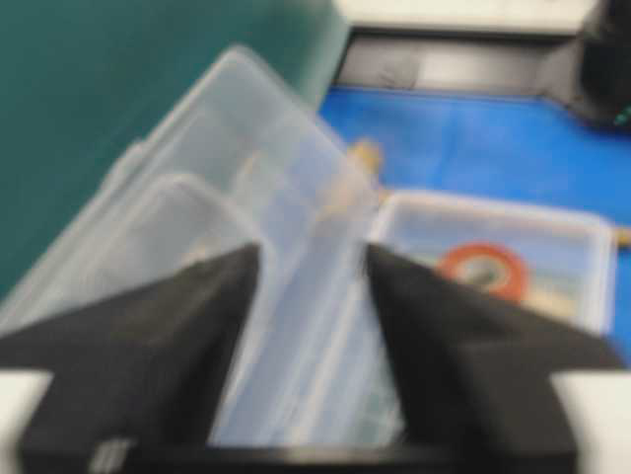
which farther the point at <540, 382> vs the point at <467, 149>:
the point at <467, 149>
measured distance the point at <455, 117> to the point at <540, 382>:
68.5 cm
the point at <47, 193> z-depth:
42.2 cm
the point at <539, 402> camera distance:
7.4 cm
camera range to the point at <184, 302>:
11.2 cm
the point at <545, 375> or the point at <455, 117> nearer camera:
the point at <545, 375>
